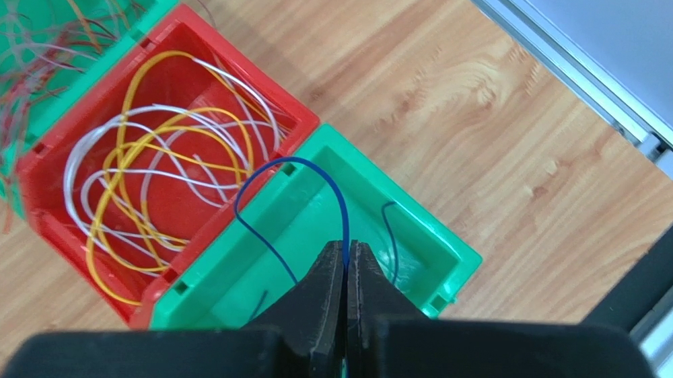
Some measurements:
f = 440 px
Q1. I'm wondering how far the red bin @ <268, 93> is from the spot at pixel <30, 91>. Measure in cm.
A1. 14 centimeters

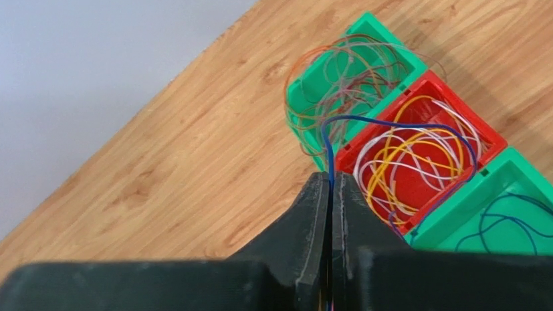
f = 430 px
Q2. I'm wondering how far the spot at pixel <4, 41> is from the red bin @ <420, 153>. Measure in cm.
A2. 60 centimeters

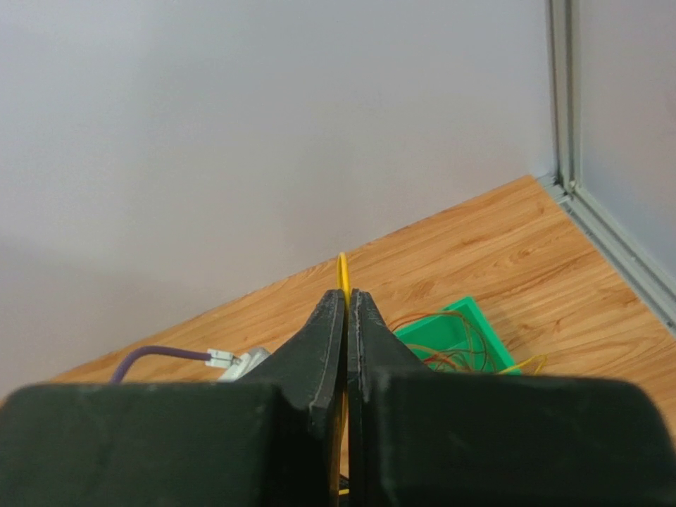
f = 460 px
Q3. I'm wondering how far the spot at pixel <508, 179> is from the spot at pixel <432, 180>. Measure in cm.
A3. 14 centimeters

